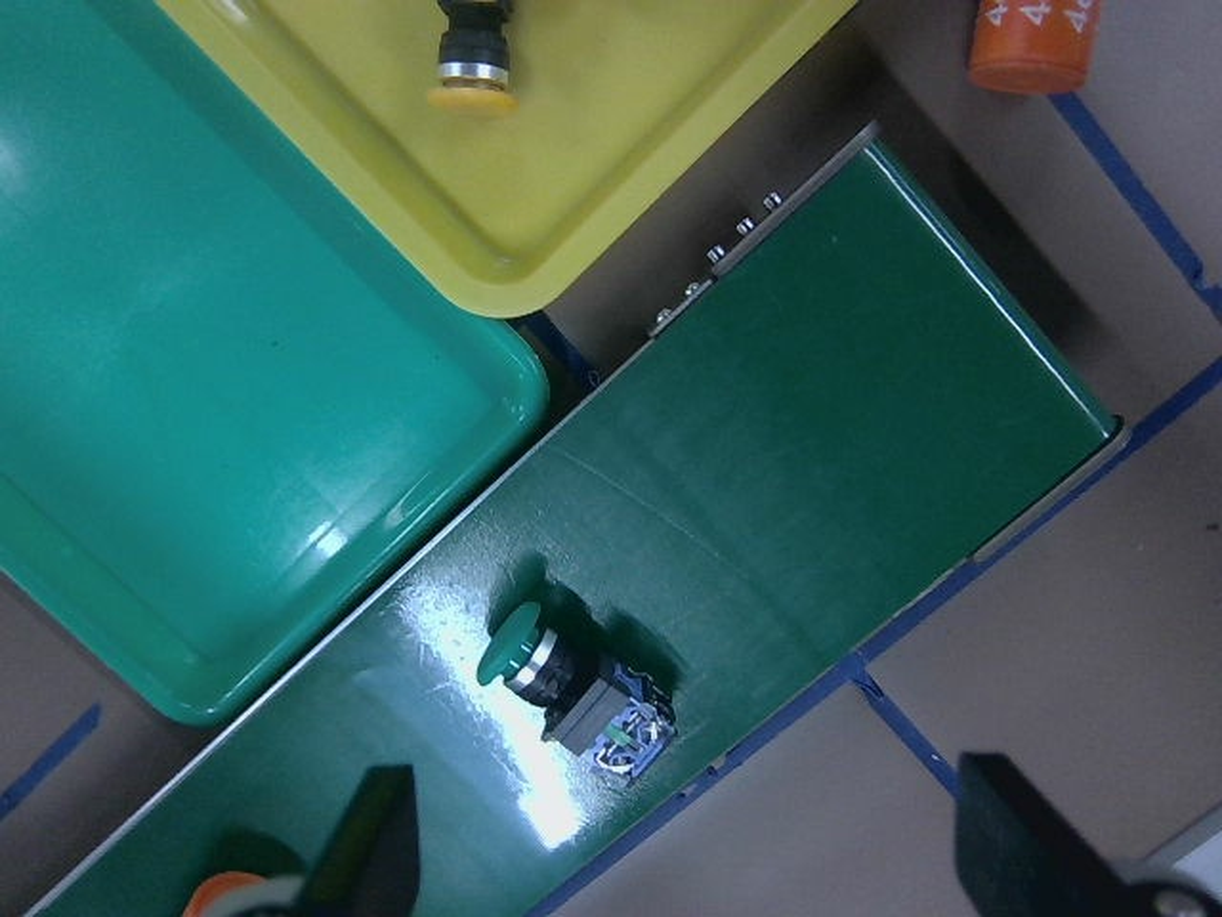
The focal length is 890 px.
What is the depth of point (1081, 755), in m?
0.440
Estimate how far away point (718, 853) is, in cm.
45.2
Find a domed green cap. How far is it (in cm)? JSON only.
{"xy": [520, 635], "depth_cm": 33.7}
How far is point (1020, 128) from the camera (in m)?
0.365
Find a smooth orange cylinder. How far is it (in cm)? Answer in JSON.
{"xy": [1033, 46], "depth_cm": 32.6}
